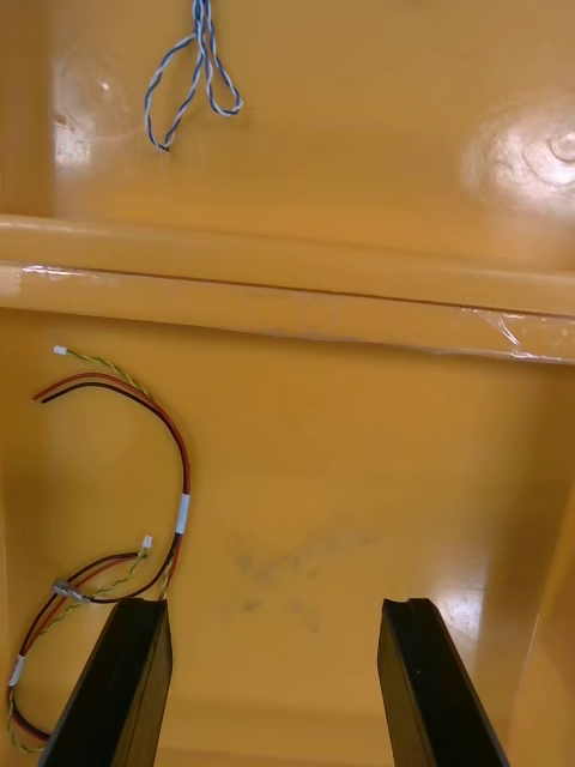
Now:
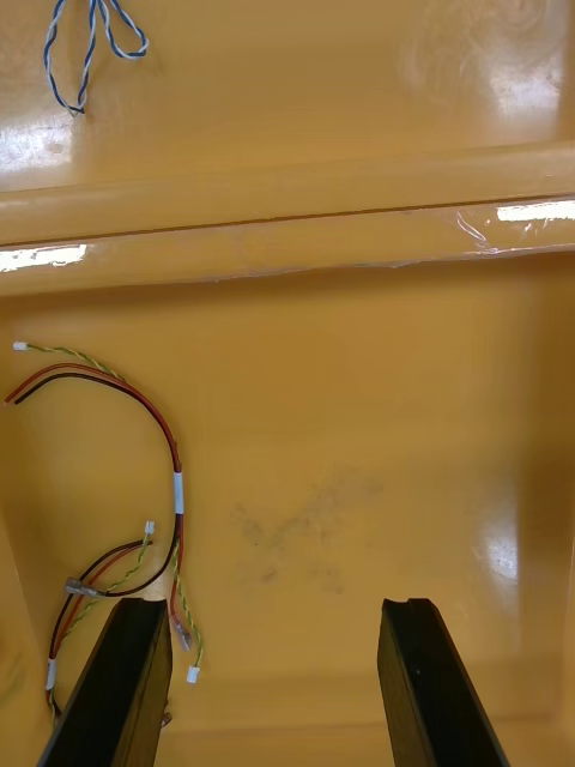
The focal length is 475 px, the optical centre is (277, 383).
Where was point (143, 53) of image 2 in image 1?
[235, 112]
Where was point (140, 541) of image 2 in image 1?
[135, 553]
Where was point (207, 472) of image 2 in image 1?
[213, 498]
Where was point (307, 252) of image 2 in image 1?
[363, 327]
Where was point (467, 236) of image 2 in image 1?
[505, 339]
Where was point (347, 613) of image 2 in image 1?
[318, 652]
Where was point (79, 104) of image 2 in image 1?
[166, 143]
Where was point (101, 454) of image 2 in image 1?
[115, 464]
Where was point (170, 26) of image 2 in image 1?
[264, 93]
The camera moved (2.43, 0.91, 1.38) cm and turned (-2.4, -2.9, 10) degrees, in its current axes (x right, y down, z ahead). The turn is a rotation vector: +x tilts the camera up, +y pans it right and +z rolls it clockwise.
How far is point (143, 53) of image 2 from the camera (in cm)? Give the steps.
Match in image 1: (235, 112)
Lens distortion: small
Corrected for the turn = (235, 112) rotated by (2.4, 2.9, -10) degrees = (209, 96)
Disparity in x = 209 - 143 = 66 px
Pixels from centre = 209 - 277 = -68 px
Depth = (focal length × move right - pixels from centre × move ahead) / disparity = (475 × 2.43 - (-68) × 1.38) / 66 = (1154.25 - (-93.84)) / 66 = 1248.09 / 66 = 18.9 cm
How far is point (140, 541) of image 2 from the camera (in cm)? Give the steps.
Match in image 1: (135, 553)
Lens distortion: small
Corrected for the turn = (135, 553) rotated by (2.4, 2.9, -10) degrees = (192, 548)
Disparity in x = 192 - 140 = 52 px
Pixels from centre = 192 - 277 = -85 px
Depth = (focal length × move right - pixels from centre × move ahead) / disparity = (475 × 2.43 - (-85) × 1.38) / 52 = (1154.25 - (-117.3)) / 52 = 1271.55 / 52 = 24.5 cm
